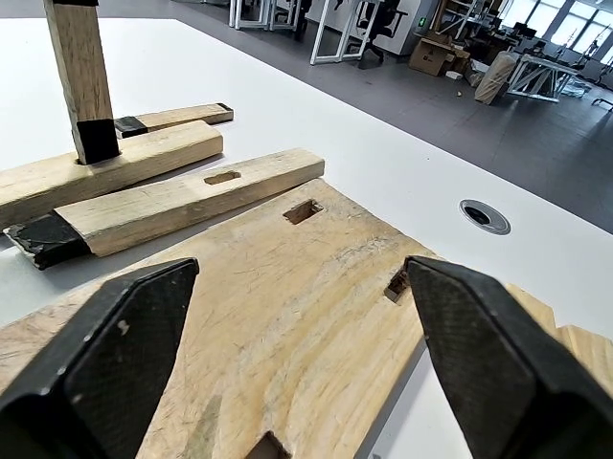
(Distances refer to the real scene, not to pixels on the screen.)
The estimated distance from pixel (240, 406) to pixel (265, 117) is 348mm.
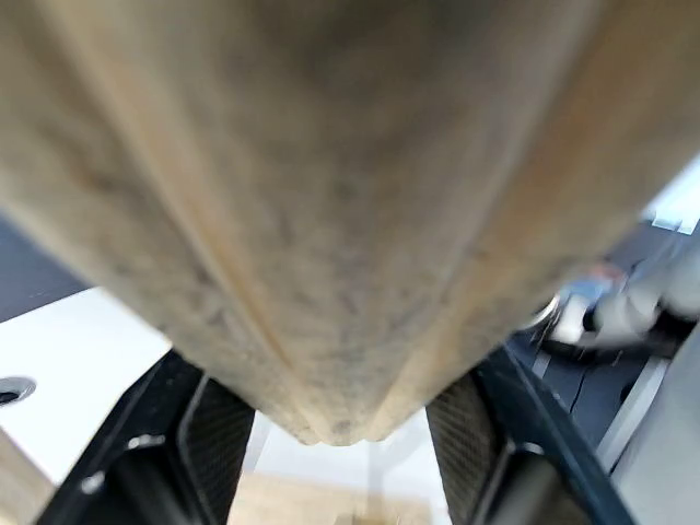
The estimated distance from pixel (436, 434) to pixel (205, 225) is 68mm.
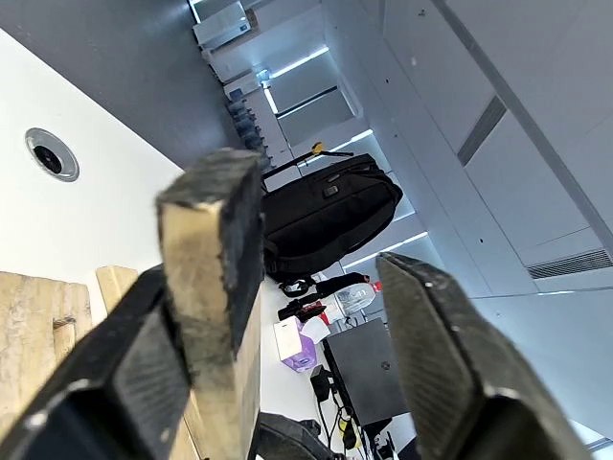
The estimated distance from pixel (19, 57) to pixel (225, 300) is 430mm.
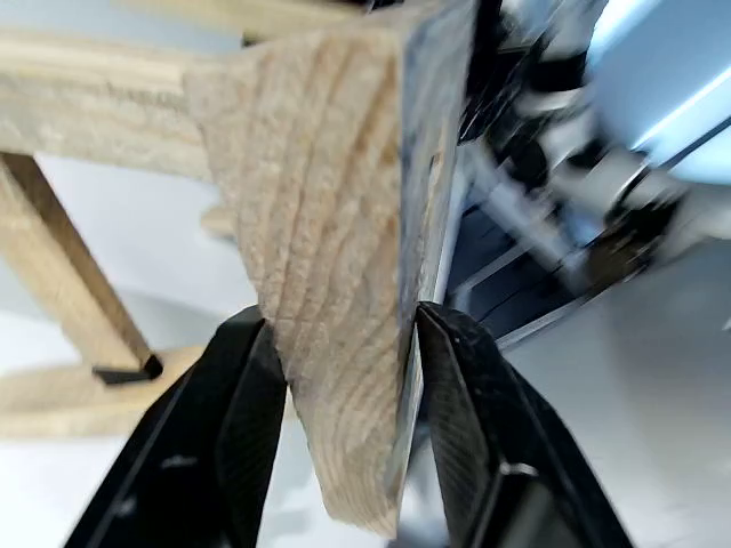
The estimated distance from pixel (168, 401) to pixel (255, 316) is 24mm.
